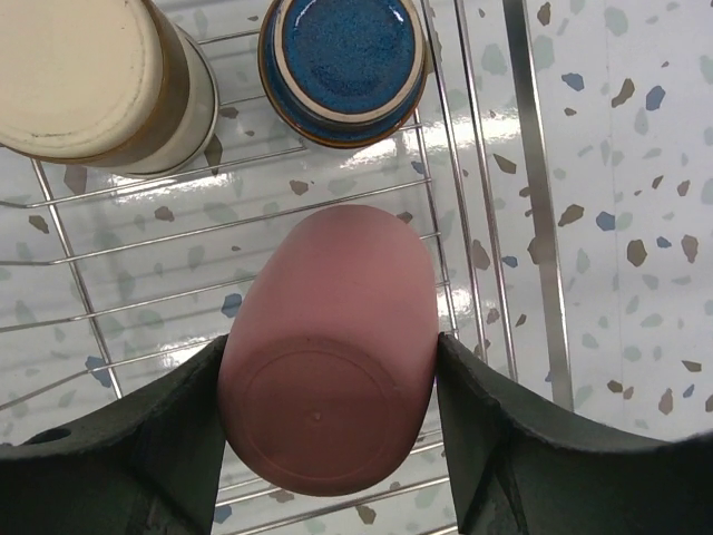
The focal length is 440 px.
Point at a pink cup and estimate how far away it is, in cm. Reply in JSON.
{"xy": [325, 381], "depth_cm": 10.6}
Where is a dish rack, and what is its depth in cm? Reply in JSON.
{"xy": [149, 264], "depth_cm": 25.2}
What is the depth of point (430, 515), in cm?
31.0
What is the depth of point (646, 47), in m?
0.27
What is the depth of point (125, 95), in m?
0.13
